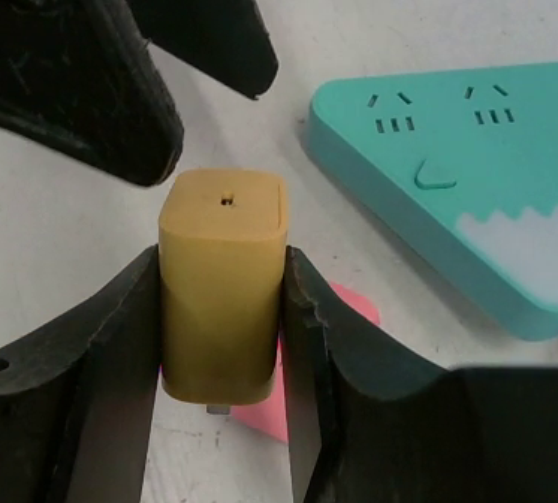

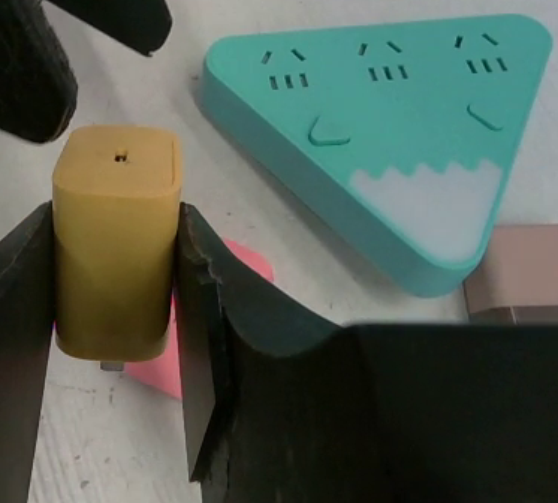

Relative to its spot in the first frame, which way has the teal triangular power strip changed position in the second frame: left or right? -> left
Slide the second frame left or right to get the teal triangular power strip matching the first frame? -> right
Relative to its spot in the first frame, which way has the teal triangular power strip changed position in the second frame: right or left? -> left
